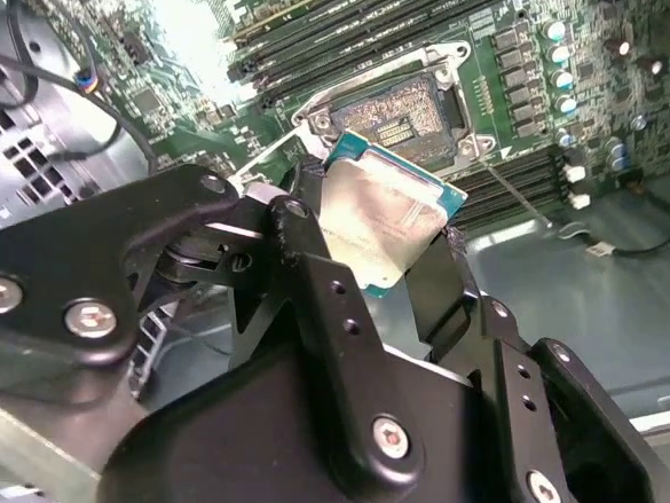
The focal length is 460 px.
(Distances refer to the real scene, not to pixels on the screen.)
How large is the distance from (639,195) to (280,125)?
0.717 feet

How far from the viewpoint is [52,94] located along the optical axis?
26.7 centimetres

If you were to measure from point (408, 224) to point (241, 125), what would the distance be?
153 mm

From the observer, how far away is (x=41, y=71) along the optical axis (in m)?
0.232

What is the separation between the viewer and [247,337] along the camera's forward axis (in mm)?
100

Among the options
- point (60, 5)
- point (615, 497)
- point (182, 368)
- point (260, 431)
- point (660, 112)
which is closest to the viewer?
point (260, 431)

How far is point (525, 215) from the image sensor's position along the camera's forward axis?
288mm

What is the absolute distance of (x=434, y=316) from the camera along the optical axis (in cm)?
13.2

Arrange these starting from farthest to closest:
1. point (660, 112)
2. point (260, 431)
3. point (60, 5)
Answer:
point (660, 112) → point (60, 5) → point (260, 431)

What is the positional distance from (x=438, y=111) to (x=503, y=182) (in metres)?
0.064

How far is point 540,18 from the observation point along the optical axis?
221 millimetres

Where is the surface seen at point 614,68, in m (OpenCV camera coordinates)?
(0.148, -0.097, 0.234)

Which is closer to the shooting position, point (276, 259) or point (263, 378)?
point (263, 378)

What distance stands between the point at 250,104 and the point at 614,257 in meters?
0.219

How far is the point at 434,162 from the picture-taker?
0.872 ft

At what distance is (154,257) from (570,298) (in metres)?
0.222

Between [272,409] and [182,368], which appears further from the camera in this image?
[182,368]

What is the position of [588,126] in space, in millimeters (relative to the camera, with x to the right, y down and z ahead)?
(144, -71, 253)

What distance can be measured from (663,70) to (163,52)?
26.5 centimetres

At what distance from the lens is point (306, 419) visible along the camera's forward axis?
0.219ft

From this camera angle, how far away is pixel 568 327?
0.740 feet

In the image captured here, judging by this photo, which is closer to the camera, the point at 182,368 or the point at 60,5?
the point at 60,5

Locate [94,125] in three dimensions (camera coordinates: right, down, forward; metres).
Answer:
(-0.147, -0.077, 0.278)
